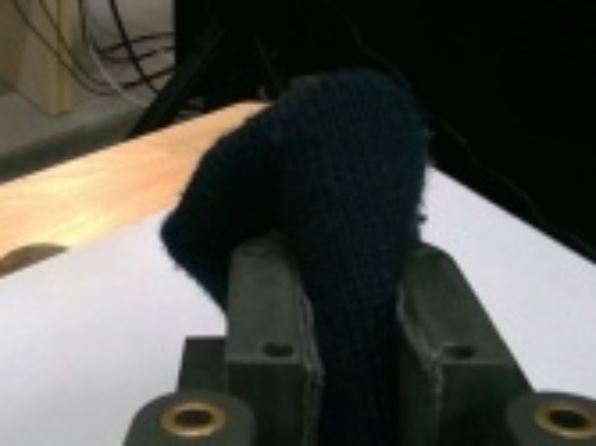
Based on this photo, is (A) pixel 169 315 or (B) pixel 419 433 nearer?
(B) pixel 419 433

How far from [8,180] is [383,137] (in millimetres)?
1484

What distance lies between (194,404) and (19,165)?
154.6 centimetres

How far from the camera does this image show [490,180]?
0.98m

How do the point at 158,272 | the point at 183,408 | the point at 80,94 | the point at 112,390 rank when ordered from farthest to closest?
the point at 80,94
the point at 158,272
the point at 112,390
the point at 183,408

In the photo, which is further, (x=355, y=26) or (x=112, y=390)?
(x=355, y=26)

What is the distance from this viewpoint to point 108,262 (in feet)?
1.31

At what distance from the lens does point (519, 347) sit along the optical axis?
1.307ft

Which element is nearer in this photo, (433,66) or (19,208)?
(19,208)

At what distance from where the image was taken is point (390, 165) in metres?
0.10

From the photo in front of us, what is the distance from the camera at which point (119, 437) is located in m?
0.31

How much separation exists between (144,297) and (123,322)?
2.0cm

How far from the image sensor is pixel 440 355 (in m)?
0.08

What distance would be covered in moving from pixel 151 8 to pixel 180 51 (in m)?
0.47

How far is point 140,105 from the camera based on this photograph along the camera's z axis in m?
1.77

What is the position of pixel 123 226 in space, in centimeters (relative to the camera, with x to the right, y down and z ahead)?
(-9.7, 0.2, 42.5)

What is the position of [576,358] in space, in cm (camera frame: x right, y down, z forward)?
(14.1, 6.9, 39.9)

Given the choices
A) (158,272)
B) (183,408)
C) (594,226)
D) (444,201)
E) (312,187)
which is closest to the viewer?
(183,408)

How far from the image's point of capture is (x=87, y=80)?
5.677 feet

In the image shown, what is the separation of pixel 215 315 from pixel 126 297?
4.5cm

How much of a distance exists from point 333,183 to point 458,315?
0.02 metres

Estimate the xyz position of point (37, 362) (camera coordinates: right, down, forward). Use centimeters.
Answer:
(-11.6, 6.2, 33.7)

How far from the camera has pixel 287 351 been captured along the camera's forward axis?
8.2 cm
